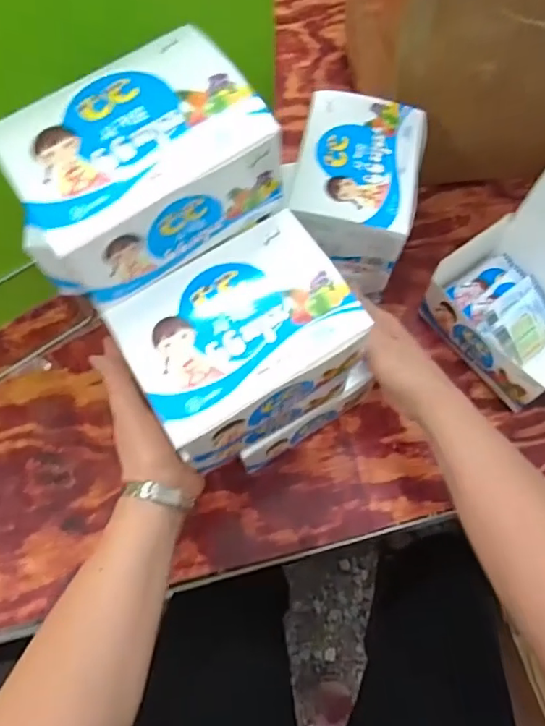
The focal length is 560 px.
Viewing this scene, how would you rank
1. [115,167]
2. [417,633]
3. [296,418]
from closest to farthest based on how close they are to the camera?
1. [115,167]
2. [296,418]
3. [417,633]

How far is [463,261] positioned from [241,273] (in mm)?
287

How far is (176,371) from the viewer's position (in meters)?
0.345

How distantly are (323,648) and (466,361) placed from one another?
2.311 ft

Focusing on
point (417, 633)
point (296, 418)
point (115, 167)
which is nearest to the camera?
point (115, 167)

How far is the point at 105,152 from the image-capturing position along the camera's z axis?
1.012 ft

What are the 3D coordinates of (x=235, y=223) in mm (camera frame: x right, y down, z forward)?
(-24, -91, 363)

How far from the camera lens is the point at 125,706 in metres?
0.346

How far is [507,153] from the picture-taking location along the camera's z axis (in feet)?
2.467

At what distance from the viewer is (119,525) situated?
1.310 ft

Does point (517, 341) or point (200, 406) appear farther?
point (517, 341)

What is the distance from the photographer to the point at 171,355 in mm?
348

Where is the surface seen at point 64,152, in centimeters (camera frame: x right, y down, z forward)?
(-11.6, -11.8, 31.1)

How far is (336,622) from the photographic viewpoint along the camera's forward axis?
1053 mm

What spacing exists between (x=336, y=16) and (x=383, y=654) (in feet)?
2.652

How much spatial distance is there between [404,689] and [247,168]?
21.29 inches

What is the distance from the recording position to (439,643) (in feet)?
1.956

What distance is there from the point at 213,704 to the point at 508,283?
0.540 m

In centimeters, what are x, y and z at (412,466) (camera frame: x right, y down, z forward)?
(13.2, 9.7, 53.2)

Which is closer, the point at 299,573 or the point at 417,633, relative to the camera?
the point at 417,633

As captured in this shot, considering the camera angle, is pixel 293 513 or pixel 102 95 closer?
pixel 102 95

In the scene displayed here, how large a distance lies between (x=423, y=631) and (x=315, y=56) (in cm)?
71.5

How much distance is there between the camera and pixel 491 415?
1.825 feet
